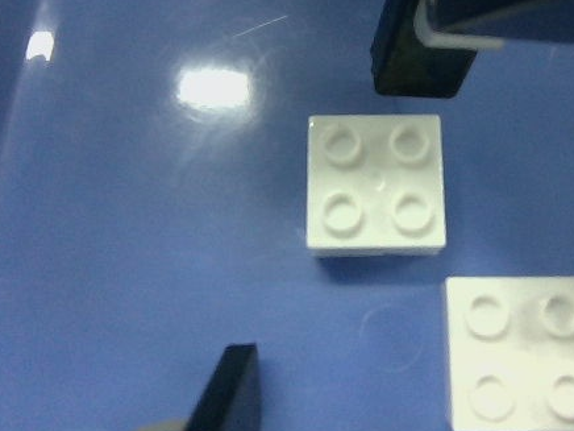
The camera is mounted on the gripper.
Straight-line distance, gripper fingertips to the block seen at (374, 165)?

About 56 mm.

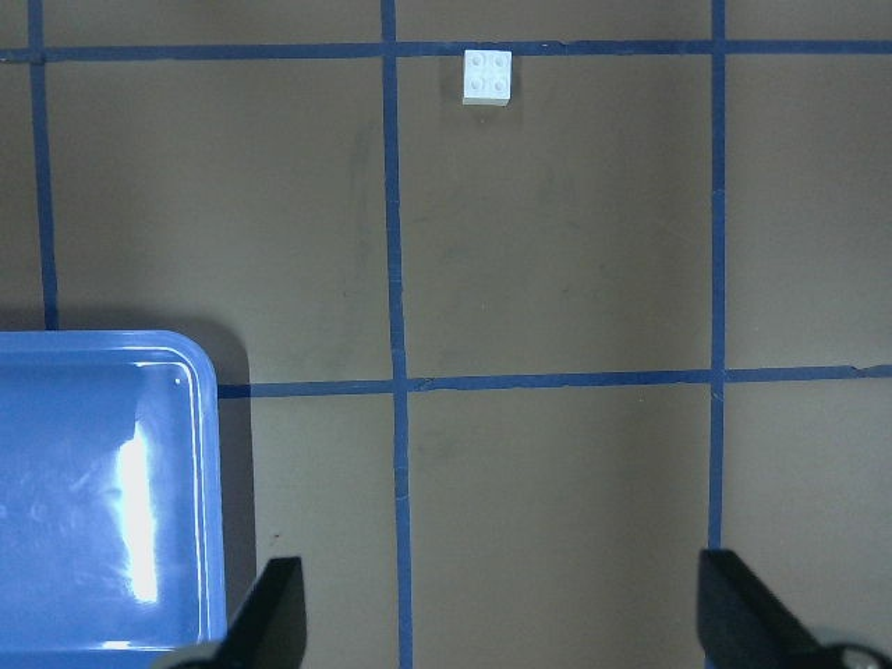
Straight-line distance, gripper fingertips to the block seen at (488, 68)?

About 367 mm.

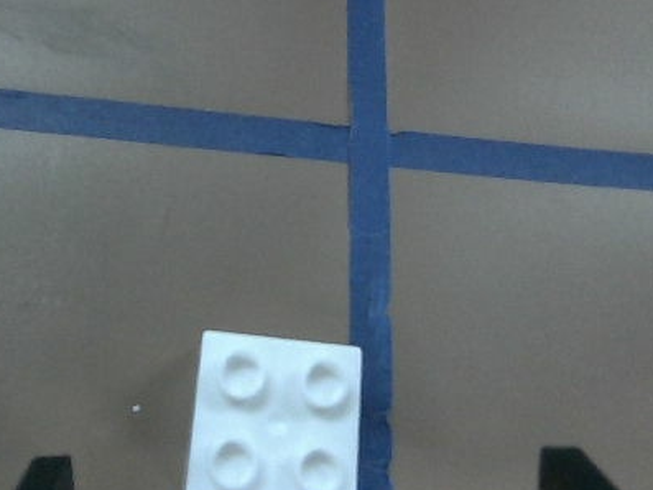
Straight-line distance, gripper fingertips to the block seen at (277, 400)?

About 23 mm.

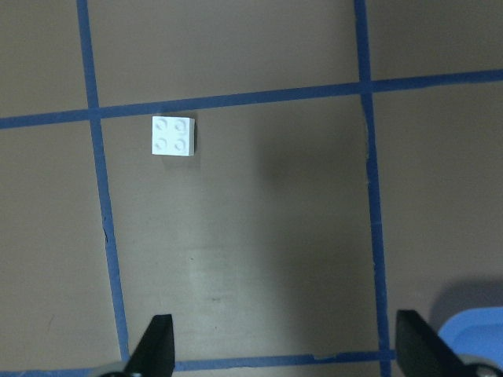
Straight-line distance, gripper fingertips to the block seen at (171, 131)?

About 198 mm.

